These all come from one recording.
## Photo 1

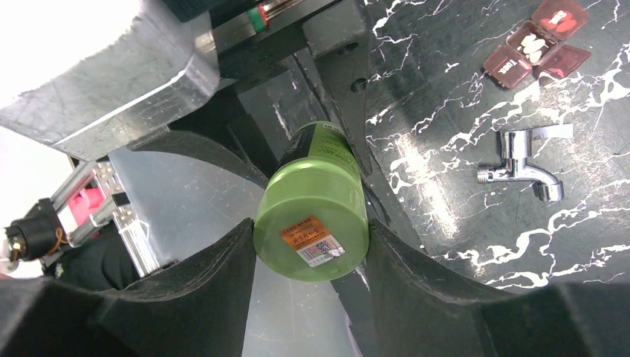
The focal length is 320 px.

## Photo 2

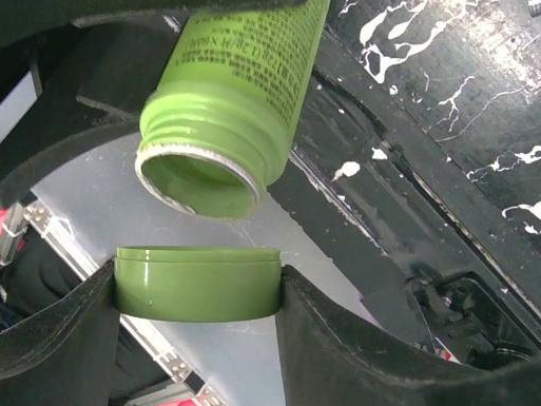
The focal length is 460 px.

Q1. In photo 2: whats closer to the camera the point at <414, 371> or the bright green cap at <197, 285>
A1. the point at <414, 371>

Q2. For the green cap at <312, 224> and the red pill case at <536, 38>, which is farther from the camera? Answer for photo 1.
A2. the red pill case

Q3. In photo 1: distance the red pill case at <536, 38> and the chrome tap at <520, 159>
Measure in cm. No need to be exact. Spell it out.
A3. twelve centimetres

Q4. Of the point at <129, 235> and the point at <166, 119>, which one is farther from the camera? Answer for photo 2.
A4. the point at <129, 235>

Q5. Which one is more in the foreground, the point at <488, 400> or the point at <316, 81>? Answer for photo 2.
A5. the point at <488, 400>

